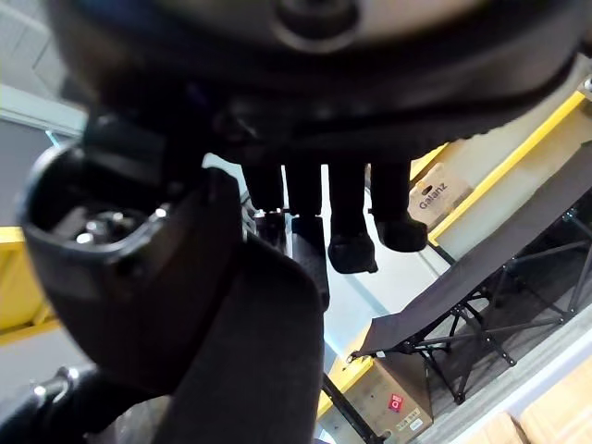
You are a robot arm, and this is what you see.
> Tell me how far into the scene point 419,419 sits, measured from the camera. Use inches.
55.0in
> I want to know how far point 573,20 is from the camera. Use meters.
0.041m
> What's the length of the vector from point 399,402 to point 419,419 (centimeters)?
11.2cm
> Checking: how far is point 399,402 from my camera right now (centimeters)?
145.4cm
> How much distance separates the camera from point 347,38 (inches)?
1.6in
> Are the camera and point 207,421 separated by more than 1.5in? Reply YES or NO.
YES
